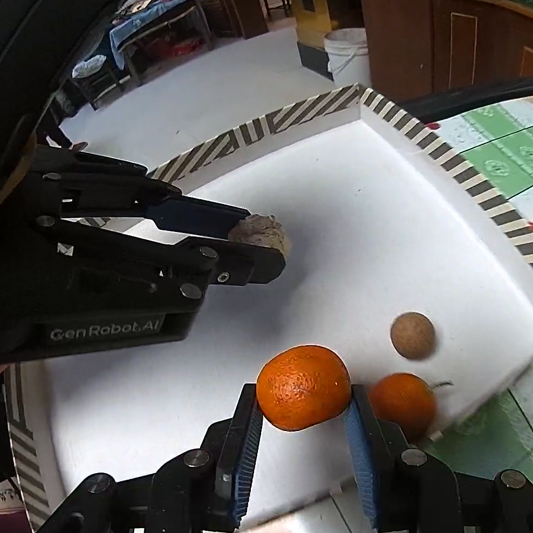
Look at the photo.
Not the length, the width: how wide is the orange fruit at (305, 385)?
Answer: 3.2 cm
How far away does the tray sit from the point where this was shot?
Answer: 19.7 cm
Pick the farther one: the white bucket or the orange fruit at (305, 385).
Answer: The white bucket
